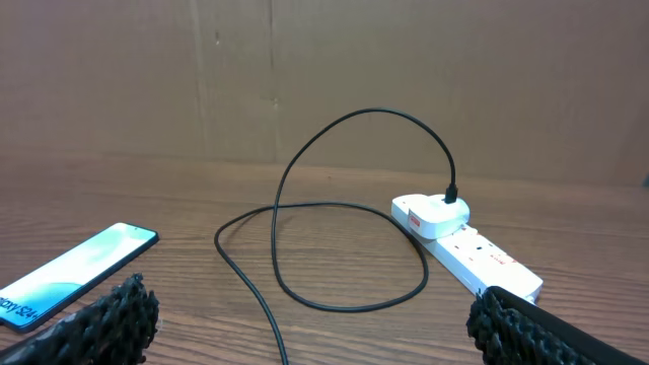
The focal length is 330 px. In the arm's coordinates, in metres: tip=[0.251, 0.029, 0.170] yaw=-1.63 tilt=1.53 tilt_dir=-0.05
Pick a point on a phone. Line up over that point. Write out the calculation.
Phone: pixel (62, 280)
Where the gripper would land: below the picture
Error right in the picture ~ -0.273 m
Error up in the picture ~ 0.187 m
Picture right, in the arm's axes = (cos(yaw), sin(yaw)) = (cos(-1.63), sin(-1.63)) = (-0.059, -0.998)
Picture up, in the arm's axes = (-sin(yaw), cos(yaw)) = (0.998, -0.059)
Move = error right * picture right + error up * picture up = -0.273 * (-0.059, -0.998) + 0.187 * (0.998, -0.059) = (0.203, 0.261) m
New position = tip + move = (0.251, 0.029) + (0.203, 0.261) = (0.454, 0.290) m
Distance to move = sqrt(0.203**2 + 0.261**2) = 0.331 m
Lined up already (within 0.02 m)? 0.331 >= 0.02, so no
